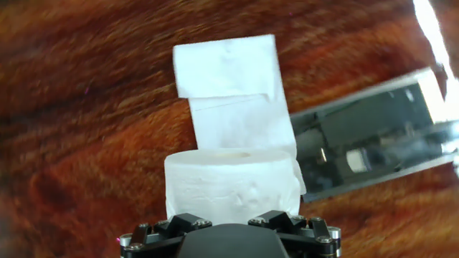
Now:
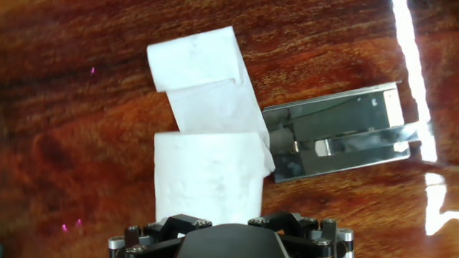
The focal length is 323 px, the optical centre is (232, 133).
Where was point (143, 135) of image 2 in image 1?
[148, 162]
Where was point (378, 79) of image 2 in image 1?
[410, 67]
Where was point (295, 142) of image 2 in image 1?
[322, 149]
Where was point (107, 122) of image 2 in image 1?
[107, 152]
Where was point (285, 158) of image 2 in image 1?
[312, 172]
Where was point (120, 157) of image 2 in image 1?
[124, 190]
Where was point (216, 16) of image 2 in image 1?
[213, 19]
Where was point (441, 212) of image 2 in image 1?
out of view
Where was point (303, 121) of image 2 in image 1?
[327, 127]
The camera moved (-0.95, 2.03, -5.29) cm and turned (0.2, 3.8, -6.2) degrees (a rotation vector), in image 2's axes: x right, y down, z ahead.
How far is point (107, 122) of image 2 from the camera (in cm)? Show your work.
Same point in image 1: (107, 152)
Lens distortion: small
With the camera's turn undone = (107, 152) rotated by (-0.2, -3.8, 6.2) degrees = (80, 139)
Shift in x = 80 - 107 = -27 px
Pixels from centre = 80 - 232 = -152 px
Depth = (focal length · move right - pixels from centre · move ahead) / shift = (323 · (-0.95) - (-152) · (-5.29)) / (-27) = (-306.85 - 804.08) / (-27) = -1110.93 / (-27) = 41.1 cm
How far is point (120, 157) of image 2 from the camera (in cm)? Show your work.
Same point in image 1: (124, 190)
Lens distortion: small
With the camera's turn undone = (124, 190) rotated by (-0.2, -3.8, 6.2) degrees = (94, 179)
Shift in x = 94 - 120 = -26 px
Pixels from centre = 94 - 232 = -138 px
Depth = (focal length · move right - pixels from centre · move ahead) / shift = (323 · (-0.95) - (-138) · (-5.29)) / (-26) = (-306.85 - 730.02) / (-26) = -1036.87 / (-26) = 39.9 cm
